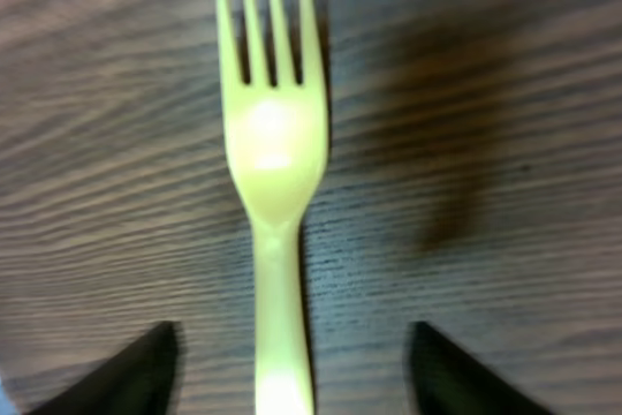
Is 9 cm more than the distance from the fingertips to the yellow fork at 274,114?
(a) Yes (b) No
(a) Yes
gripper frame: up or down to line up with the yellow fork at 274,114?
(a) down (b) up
(b) up
